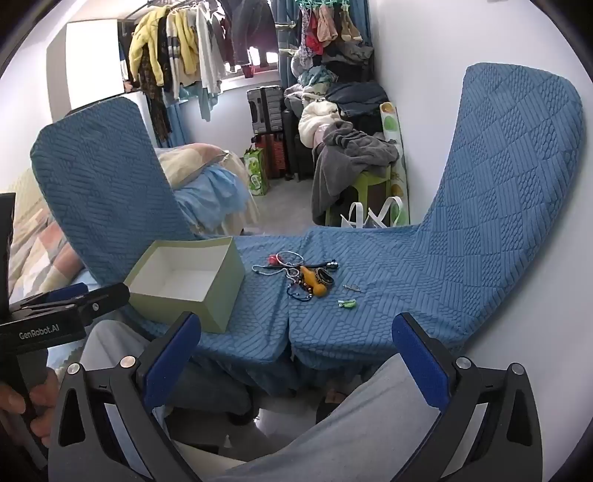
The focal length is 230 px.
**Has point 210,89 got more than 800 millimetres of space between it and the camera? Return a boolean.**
true

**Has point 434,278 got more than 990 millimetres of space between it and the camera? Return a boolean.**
false

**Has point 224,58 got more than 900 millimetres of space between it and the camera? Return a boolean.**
true

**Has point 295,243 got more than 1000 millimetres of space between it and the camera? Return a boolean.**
false

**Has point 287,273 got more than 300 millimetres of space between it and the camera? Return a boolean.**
true

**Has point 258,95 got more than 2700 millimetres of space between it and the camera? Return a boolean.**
false

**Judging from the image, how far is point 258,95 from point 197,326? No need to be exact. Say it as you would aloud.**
one thousand eight hundred sixty-two millimetres

